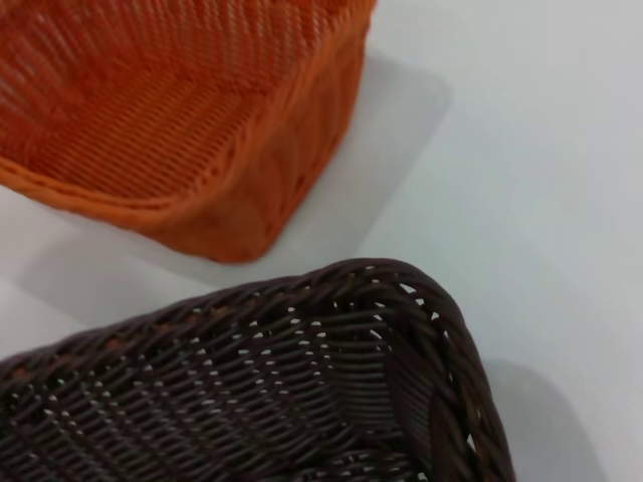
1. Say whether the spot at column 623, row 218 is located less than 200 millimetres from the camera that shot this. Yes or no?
no
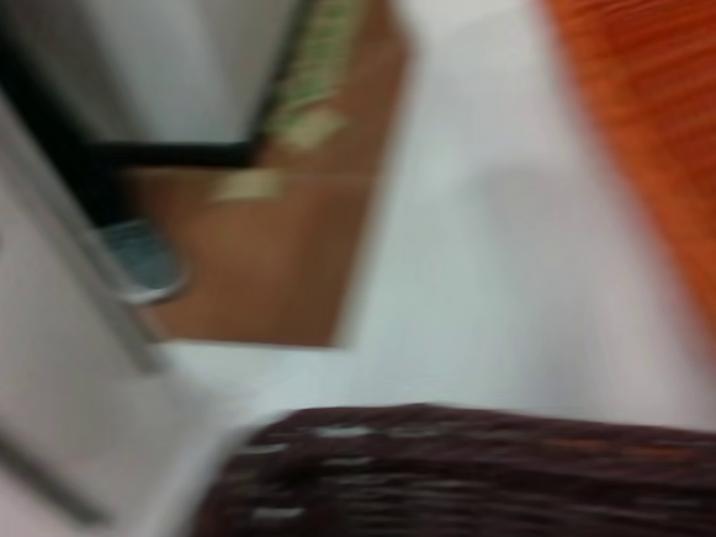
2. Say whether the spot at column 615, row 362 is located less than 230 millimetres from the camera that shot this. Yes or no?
no
